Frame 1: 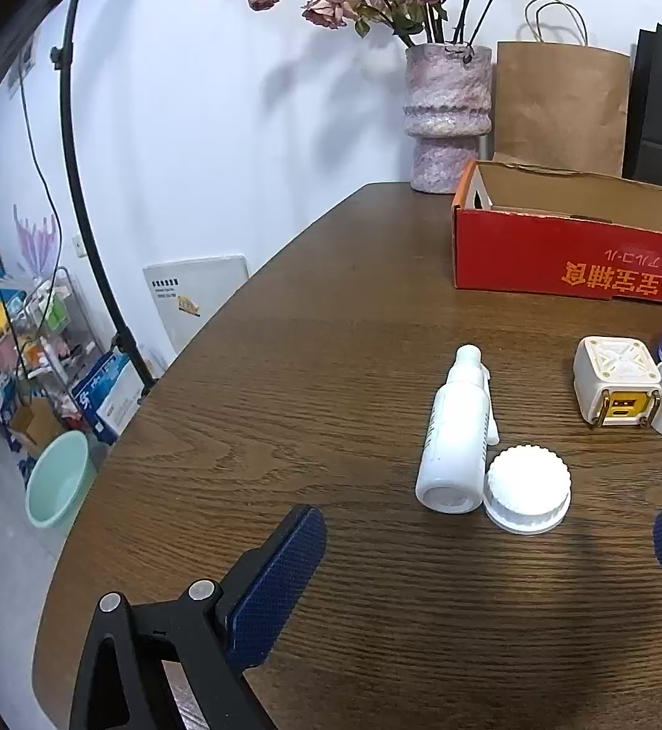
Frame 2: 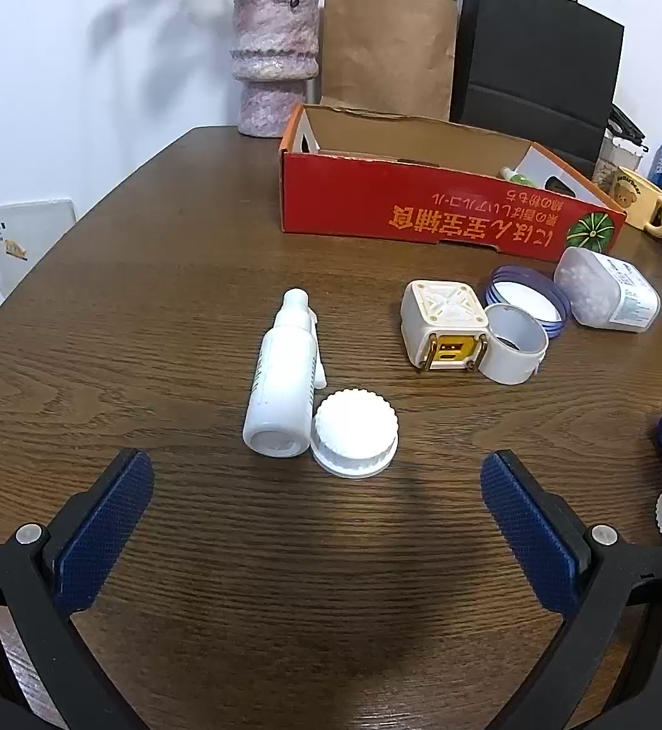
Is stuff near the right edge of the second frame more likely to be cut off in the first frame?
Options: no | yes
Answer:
yes
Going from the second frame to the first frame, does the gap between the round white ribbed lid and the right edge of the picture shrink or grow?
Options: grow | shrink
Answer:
shrink
